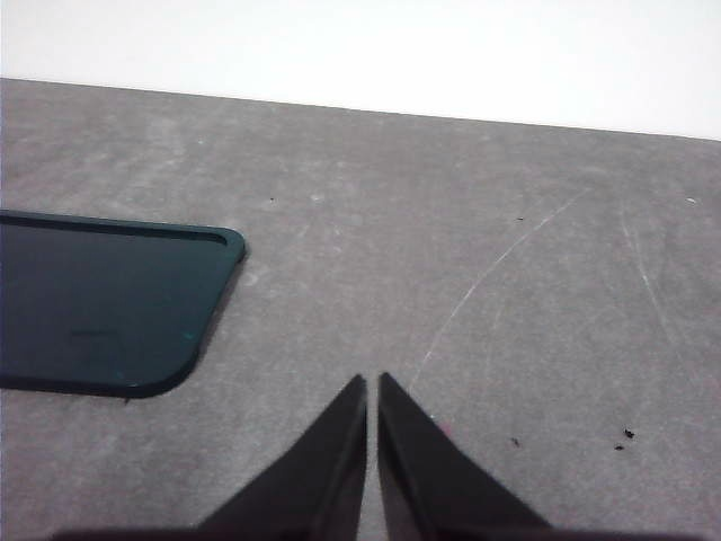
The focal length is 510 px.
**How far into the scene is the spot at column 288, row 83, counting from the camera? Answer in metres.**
0.670 metres.

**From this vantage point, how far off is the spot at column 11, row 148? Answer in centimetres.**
49.5 centimetres.

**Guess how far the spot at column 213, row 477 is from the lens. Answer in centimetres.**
22.5 centimetres.

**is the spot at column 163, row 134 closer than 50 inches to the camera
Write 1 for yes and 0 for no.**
1

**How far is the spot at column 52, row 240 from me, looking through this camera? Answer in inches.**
14.3 inches.

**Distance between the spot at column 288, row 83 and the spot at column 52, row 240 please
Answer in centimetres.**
39.8 centimetres.

